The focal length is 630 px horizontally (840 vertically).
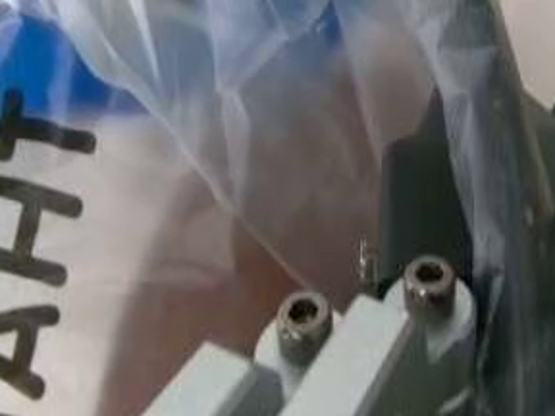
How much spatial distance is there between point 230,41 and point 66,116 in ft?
0.22

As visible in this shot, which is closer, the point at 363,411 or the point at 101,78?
the point at 363,411

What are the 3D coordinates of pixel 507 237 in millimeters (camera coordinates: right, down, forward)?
(35, 4, 92)

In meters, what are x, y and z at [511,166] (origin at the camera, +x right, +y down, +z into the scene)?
(0.036, -0.005, 0.093)

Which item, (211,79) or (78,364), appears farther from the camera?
(78,364)

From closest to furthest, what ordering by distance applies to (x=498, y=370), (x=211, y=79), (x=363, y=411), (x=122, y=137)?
1. (x=363, y=411)
2. (x=498, y=370)
3. (x=211, y=79)
4. (x=122, y=137)

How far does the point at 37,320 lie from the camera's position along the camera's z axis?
0.23 m

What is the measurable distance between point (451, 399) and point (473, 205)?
23mm

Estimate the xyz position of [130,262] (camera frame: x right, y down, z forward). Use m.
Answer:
(-0.047, 0.013, 0.222)

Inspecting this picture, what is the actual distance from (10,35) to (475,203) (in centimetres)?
15.7

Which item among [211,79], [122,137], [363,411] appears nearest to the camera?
[363,411]

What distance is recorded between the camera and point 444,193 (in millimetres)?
106

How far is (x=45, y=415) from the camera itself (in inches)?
8.90

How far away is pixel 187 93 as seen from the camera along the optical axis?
0.611ft

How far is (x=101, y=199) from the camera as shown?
22.0 cm

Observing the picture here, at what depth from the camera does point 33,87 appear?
0.689 ft

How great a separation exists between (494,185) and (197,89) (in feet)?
0.36

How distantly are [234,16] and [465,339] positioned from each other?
0.340 ft

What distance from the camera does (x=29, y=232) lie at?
0.22 meters

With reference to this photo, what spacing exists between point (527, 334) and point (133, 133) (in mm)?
149

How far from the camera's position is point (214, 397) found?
0.08 metres

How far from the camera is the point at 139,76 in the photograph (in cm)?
18.6
